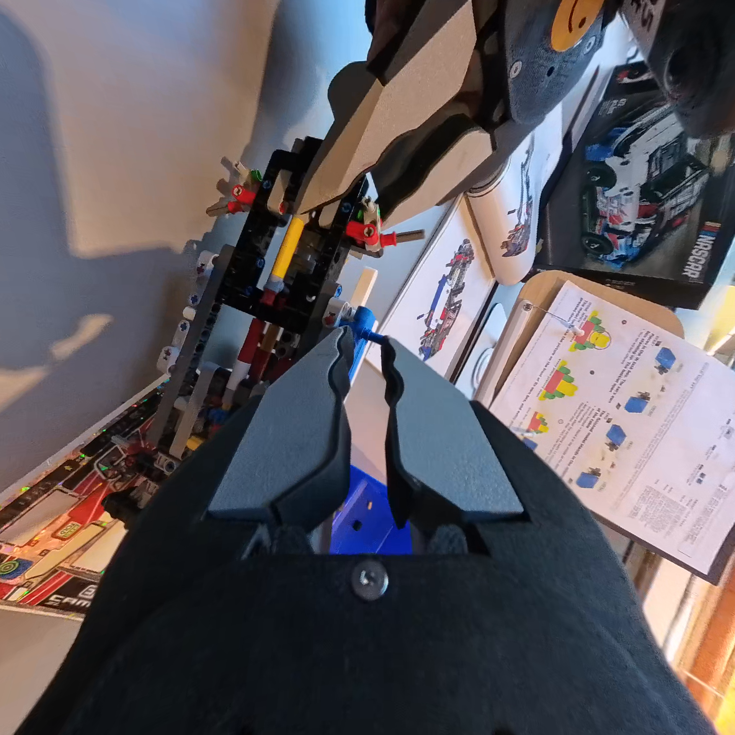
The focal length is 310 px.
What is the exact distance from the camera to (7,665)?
18.5 cm

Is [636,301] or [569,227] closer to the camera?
[636,301]

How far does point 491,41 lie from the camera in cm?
12.6

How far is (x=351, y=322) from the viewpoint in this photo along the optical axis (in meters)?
0.152

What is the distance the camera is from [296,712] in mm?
38

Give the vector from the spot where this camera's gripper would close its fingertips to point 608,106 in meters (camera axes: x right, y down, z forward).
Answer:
(0.462, -0.486, 0.439)

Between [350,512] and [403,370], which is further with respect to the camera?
[350,512]

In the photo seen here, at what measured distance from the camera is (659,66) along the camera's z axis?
117 mm

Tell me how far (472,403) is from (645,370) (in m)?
0.521

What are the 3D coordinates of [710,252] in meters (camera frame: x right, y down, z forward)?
(0.480, -0.162, 0.432)

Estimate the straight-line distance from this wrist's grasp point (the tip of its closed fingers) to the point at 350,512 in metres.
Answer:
0.347

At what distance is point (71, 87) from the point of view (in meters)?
0.133

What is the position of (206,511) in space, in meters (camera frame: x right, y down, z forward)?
(-0.033, 0.030, 0.064)

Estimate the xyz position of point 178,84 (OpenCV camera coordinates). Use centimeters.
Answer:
(-9.7, -14.5, 15.8)

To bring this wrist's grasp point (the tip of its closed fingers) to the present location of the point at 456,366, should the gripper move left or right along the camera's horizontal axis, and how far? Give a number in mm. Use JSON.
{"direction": "right", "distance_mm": 154}

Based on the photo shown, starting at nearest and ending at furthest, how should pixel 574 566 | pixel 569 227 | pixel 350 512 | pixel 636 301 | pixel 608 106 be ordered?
pixel 574 566 → pixel 350 512 → pixel 636 301 → pixel 569 227 → pixel 608 106

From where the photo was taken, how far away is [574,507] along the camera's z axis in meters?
0.065

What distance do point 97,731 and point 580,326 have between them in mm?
566

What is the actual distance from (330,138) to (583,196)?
0.619 m

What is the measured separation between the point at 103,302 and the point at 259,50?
0.169m

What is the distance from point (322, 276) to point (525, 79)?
0.130m

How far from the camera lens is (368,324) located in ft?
0.510

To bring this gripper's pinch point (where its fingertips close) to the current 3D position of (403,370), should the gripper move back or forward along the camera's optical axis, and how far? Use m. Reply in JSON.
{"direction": "back", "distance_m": 0.045}

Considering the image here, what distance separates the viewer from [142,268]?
0.564 feet

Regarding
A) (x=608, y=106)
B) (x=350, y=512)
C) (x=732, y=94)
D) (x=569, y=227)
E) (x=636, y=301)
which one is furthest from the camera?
(x=608, y=106)

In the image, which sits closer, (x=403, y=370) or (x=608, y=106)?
(x=403, y=370)

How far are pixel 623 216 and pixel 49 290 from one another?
2.340 feet
